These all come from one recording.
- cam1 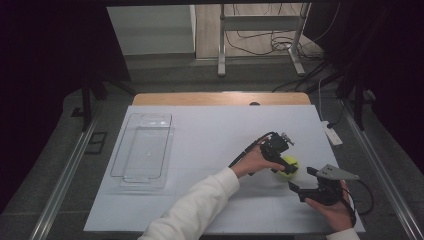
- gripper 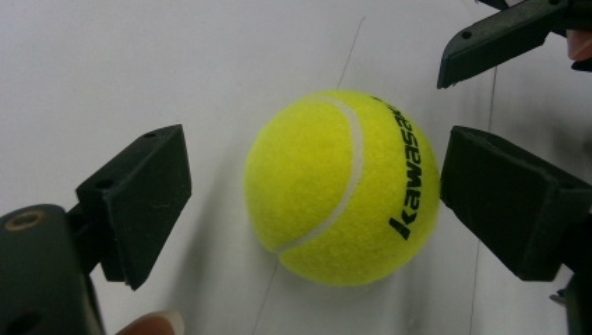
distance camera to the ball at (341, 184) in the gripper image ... 8 centimeters
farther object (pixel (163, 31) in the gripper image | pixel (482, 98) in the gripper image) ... pixel (482, 98) in the gripper image
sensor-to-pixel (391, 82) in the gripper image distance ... 18 centimeters
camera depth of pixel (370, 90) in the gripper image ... 17 centimeters
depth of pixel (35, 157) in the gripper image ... 12 centimeters
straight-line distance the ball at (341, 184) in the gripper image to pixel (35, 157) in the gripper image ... 12 centimeters
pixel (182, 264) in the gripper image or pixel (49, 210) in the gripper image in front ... pixel (49, 210) in the gripper image
